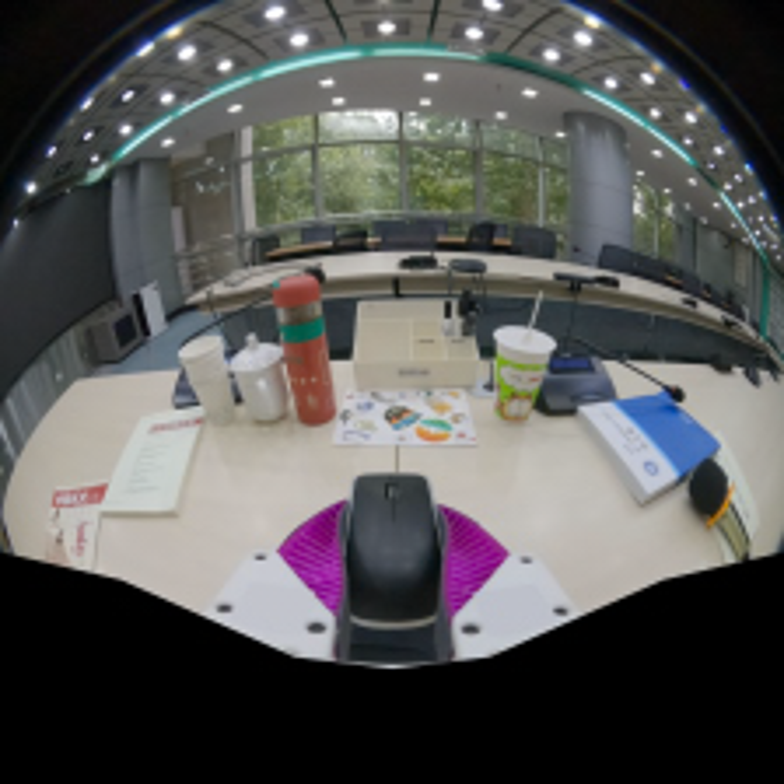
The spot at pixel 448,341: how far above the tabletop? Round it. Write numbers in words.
three inches
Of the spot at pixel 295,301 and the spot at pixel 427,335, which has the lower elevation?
the spot at pixel 427,335
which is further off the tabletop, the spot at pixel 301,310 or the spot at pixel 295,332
the spot at pixel 301,310
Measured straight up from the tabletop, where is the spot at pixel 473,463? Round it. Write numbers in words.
zero inches
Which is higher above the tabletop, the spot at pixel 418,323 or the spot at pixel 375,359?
the spot at pixel 418,323
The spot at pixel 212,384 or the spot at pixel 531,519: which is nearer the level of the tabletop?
the spot at pixel 531,519
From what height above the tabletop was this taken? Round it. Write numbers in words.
twelve inches
